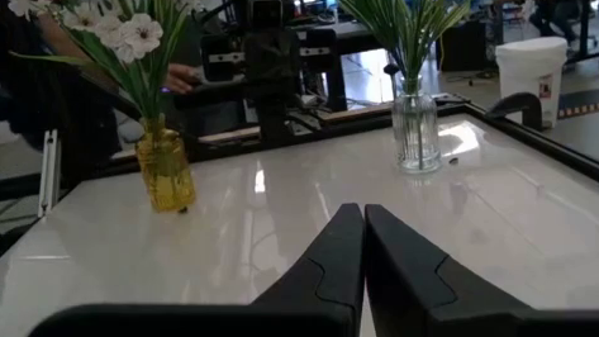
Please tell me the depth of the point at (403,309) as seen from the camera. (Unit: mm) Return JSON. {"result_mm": 71}
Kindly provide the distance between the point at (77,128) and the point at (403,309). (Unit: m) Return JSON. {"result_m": 0.795}
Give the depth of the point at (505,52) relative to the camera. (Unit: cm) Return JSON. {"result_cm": 271.0}
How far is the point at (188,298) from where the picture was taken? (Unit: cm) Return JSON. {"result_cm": 39.5}
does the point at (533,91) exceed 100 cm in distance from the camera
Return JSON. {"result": true}
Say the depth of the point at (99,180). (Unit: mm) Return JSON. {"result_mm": 755}
